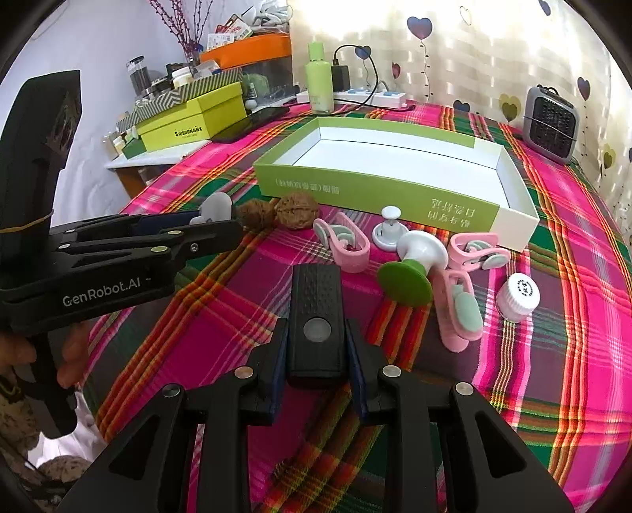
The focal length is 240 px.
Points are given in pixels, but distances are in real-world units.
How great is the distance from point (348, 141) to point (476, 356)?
28.1cm

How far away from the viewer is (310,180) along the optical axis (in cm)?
18.8

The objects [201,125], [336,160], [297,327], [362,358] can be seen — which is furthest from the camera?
[201,125]

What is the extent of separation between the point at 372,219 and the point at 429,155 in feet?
0.480

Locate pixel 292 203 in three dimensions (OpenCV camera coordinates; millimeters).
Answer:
(-16, -45, 174)

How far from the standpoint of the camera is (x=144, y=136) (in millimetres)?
458

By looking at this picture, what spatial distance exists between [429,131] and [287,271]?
0.760 ft

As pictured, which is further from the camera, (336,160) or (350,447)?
(336,160)

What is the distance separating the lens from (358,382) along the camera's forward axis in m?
0.075

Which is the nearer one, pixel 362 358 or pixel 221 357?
pixel 362 358

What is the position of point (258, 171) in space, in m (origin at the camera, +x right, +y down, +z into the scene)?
(-0.049, -0.083, 0.202)

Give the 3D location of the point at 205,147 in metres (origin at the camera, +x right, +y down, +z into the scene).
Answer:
(-0.201, -0.217, 0.379)

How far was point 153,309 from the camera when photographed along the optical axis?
15.5cm

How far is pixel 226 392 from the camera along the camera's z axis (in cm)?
6.5

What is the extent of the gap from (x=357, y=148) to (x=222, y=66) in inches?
21.93

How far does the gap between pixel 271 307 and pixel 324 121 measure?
255 mm

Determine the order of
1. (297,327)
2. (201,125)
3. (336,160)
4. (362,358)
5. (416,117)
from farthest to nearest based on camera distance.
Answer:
(201,125), (416,117), (336,160), (297,327), (362,358)

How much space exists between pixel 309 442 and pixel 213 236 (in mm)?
117

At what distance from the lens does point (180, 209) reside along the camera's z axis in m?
0.246

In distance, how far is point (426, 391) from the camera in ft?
0.225

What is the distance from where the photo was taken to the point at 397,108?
0.404 meters

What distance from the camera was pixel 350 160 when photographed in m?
0.253

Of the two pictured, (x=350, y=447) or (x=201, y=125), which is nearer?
(x=350, y=447)
